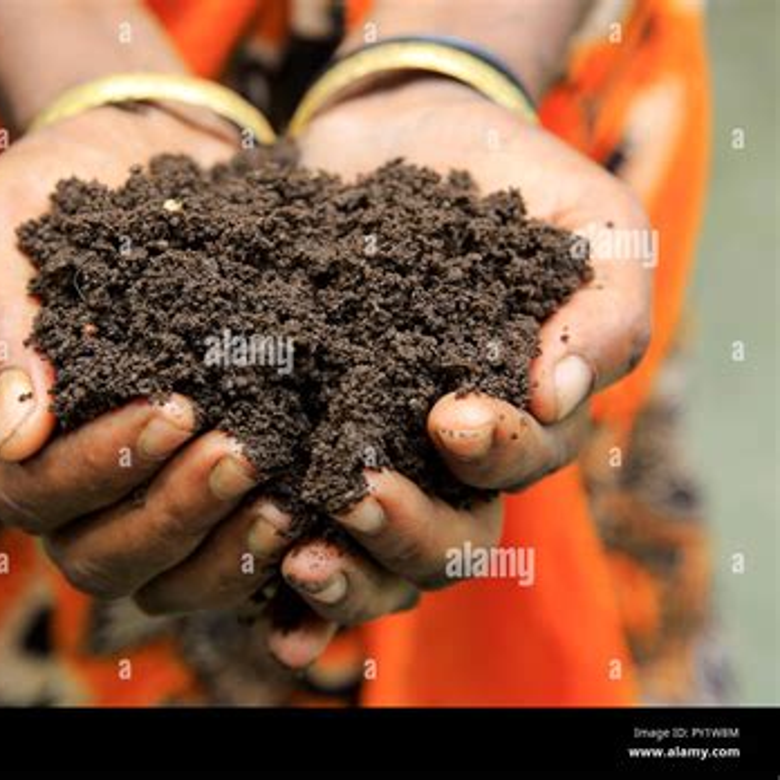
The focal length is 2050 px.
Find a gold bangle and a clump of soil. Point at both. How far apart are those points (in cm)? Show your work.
Gold bangle: at (160, 93), depth ≈ 58.3 cm
Clump of soil: at (296, 292), depth ≈ 51.0 cm
Offset across the image ≈ 7.1 cm
Depth offset = 58.3 − 51.0 = 7.3 cm
Total distance = √(offset across the image² + depth offset²) = √(7.1² + 7.3²) = 10.2 cm
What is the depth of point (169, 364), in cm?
50.2
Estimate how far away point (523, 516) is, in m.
0.619
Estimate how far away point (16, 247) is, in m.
0.533
